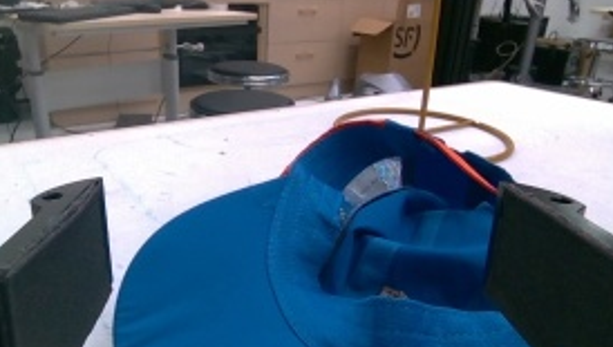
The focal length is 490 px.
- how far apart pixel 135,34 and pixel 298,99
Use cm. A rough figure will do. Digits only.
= 113
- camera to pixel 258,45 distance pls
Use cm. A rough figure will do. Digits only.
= 294
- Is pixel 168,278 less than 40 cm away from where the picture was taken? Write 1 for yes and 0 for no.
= 1
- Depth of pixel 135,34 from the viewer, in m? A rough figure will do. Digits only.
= 2.56
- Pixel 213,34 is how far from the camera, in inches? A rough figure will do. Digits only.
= 108
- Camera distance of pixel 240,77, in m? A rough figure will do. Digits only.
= 1.78
